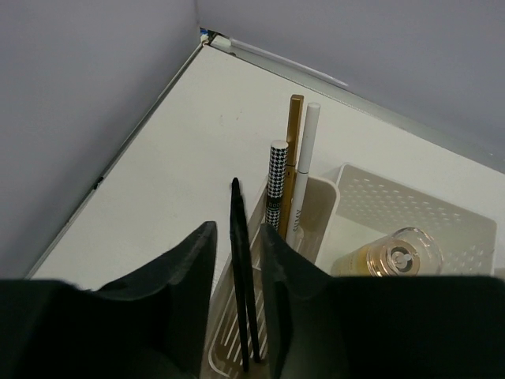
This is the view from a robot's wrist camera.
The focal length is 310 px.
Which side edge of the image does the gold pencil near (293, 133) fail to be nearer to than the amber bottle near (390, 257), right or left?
right

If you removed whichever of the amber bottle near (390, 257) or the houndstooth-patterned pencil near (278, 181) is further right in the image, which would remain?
the houndstooth-patterned pencil

